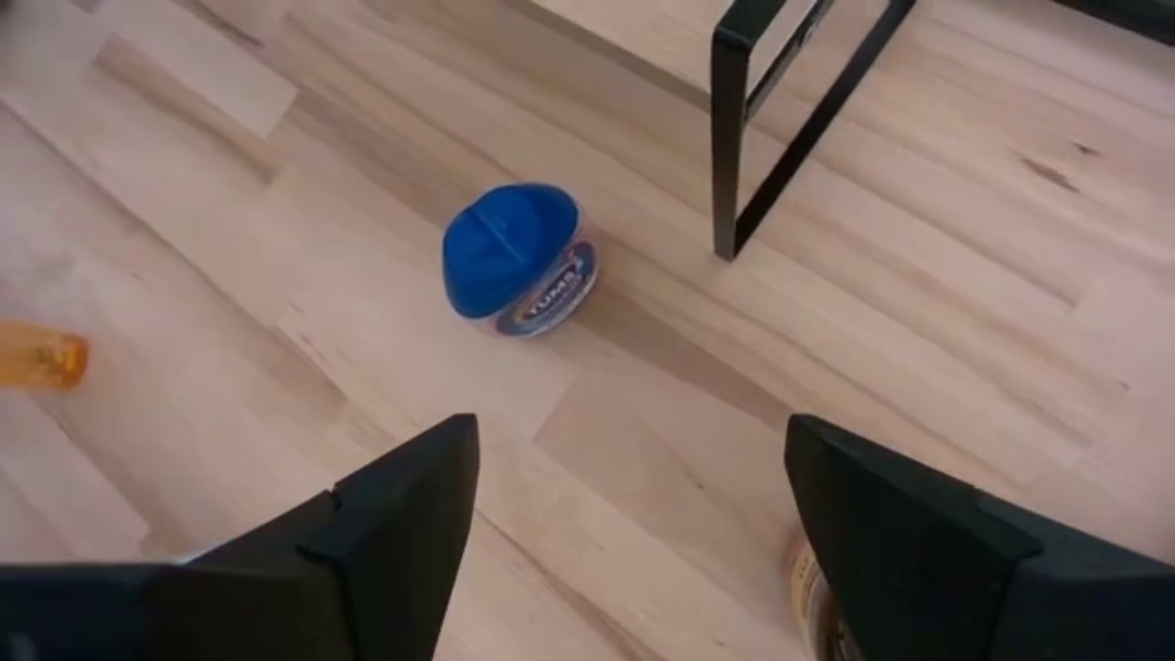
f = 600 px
closest to cam between the yellow-capped amber bottle at (43, 351) and the blue bottle at (520, 248)? Reply in plain English.
Of the yellow-capped amber bottle at (43, 351) and the blue bottle at (520, 248), the lower depth value goes to the blue bottle.
I'm about to grab the blue bottle at (520, 248). How wide is it? Reply in plain English.
From the image, the width of the blue bottle at (520, 248) is estimated at 68 mm.
